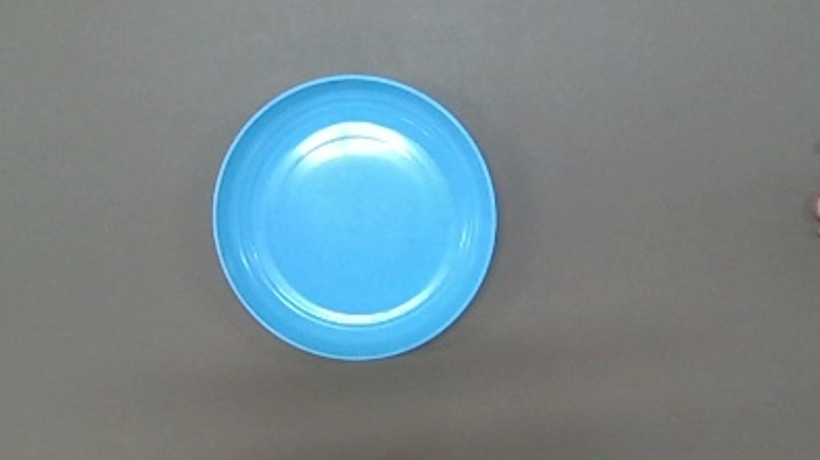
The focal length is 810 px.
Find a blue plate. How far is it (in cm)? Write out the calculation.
Location: (353, 202)
Edges: (254, 118), (455, 318)
Apparent size = sqrt((455 - 254)^2 + (318 - 118)^2) = 284 px
Actual size ≈ 19.7 cm
Distance from the camera = focal length * actual size / apparent size = 810 * 19.7 / 284 = 56.2 cm
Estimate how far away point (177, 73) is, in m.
0.567
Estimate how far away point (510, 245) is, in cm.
58.1
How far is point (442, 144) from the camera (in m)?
0.558
